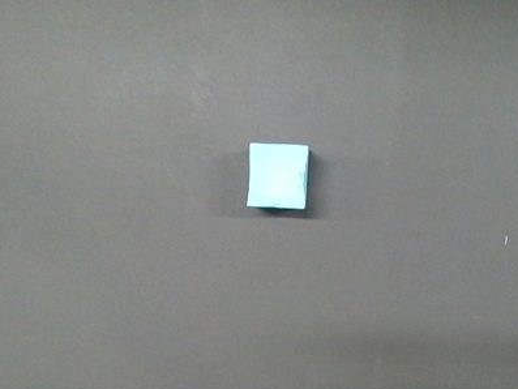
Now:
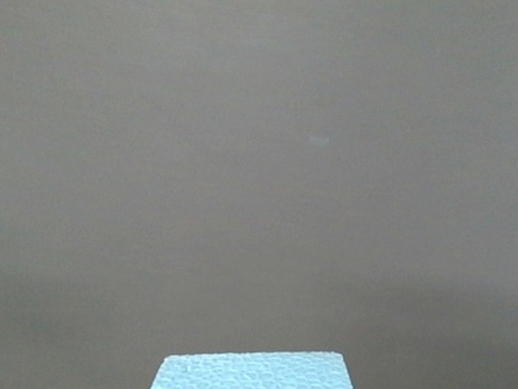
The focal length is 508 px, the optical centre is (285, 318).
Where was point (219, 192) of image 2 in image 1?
[415, 296]
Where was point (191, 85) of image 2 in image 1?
[388, 205]
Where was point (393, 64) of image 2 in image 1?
out of view
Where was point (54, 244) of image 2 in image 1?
[254, 360]
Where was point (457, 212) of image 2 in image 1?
out of view
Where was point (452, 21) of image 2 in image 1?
out of view
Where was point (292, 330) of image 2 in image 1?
out of view
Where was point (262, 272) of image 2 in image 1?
[457, 364]
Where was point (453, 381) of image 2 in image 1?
out of view
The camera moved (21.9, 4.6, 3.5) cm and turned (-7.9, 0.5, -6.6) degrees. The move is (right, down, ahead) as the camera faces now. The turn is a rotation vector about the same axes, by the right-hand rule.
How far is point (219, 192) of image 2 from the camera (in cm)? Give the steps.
In image 1: (415, 296)
Lens distortion: small
Corrected for the turn = (415, 296) rotated by (7.9, -0.5, 6.6) degrees = (418, 240)
Disparity in x = 418 - 219 = 199 px
Pixels from centre = 418 - 285 = 133 px
Depth = (focal length × move right - pixels from centre × move ahead) / disparity = (508 × 21.9 - 133 × 3.5) / 199 = (11125.2 - 465.5) / 199 = 10659.7 / 199 = 53.6 cm
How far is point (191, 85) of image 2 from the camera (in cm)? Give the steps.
In image 1: (388, 205)
Lens distortion: small
Corrected for the turn = (388, 205) rotated by (7.9, -0.5, 6.6) degrees = (404, 142)
Disparity in x = 404 - 191 = 213 px
Pixels from centre = 404 - 285 = 119 px
Depth = (focal length × move right - pixels from centre × move ahead) / disparity = (508 × 21.9 - 119 × 3.5) / 213 = (11125.2 - 416.5) / 213 = 10708.7 / 213 = 50.3 cm
